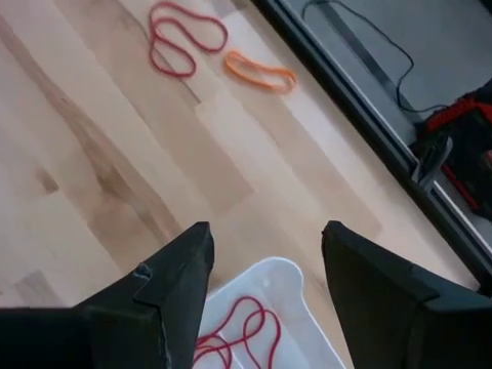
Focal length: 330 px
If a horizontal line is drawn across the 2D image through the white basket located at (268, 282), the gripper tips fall above it.
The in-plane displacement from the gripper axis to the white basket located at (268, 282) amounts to 1 cm to the right and 12 cm down.
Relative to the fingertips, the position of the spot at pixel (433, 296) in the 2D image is lower.
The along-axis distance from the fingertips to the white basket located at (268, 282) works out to 14 cm.
